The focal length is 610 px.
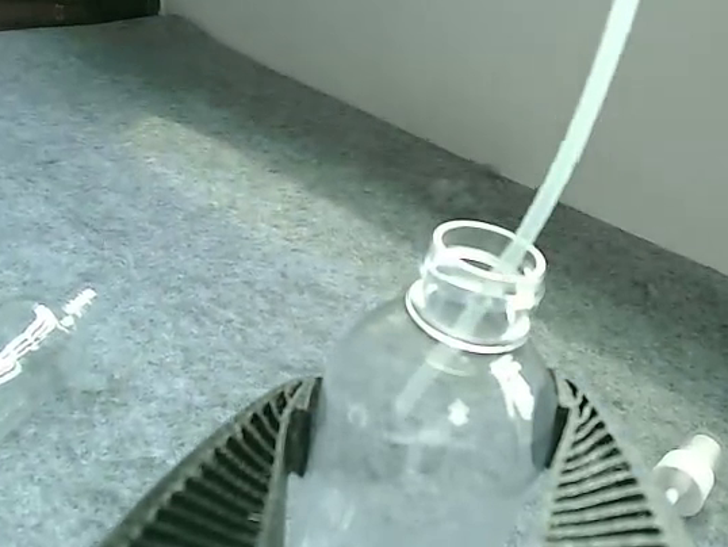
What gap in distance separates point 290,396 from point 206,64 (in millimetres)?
574

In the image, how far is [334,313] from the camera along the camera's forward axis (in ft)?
1.09

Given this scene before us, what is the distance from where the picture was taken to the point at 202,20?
69.3cm

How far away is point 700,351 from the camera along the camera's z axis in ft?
1.15

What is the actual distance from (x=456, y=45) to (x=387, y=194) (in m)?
0.15

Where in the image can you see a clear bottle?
(444, 408)

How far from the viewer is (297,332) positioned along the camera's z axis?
315 millimetres

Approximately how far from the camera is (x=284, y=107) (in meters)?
0.56

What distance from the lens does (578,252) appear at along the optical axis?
42.5cm

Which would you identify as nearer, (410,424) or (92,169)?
(410,424)

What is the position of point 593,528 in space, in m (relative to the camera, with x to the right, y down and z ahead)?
(0.033, 0.036, 0.086)

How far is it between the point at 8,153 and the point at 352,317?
0.27m

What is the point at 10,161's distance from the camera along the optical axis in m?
0.41

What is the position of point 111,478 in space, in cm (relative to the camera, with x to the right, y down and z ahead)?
(-9.4, 7.7, 23.5)

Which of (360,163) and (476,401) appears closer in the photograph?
(476,401)

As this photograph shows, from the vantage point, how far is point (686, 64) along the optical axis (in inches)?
15.74

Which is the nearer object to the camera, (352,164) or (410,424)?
(410,424)

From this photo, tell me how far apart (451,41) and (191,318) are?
329 millimetres
